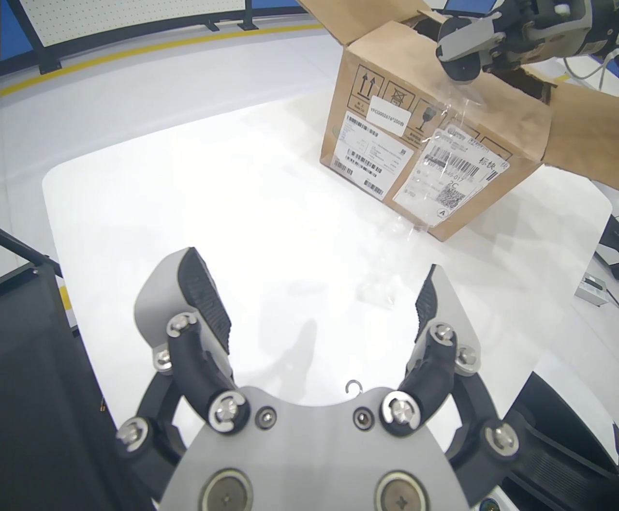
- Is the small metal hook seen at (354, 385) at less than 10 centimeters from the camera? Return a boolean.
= False
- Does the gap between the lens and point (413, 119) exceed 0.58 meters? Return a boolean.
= False
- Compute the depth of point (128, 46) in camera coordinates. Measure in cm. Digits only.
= 150.0
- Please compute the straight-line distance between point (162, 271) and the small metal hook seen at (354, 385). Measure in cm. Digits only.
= 23.1
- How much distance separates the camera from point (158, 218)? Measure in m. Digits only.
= 0.291
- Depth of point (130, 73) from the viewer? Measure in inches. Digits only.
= 54.5
